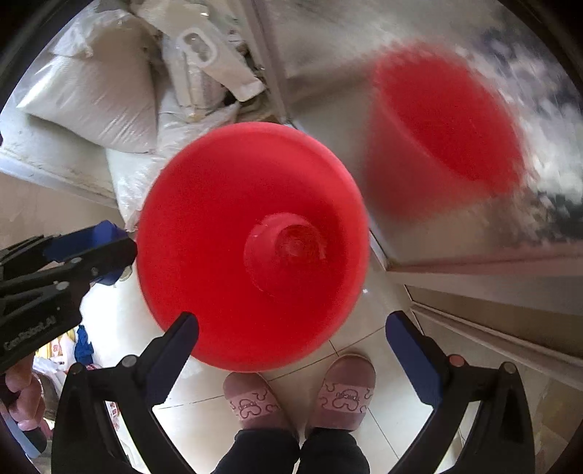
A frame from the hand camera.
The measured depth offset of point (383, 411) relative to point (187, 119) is 10.4 cm.
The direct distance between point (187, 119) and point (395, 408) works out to 75.4 cm.
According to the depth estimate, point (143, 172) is 30.6 cm from the camera.
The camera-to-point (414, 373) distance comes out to 7.0 cm.
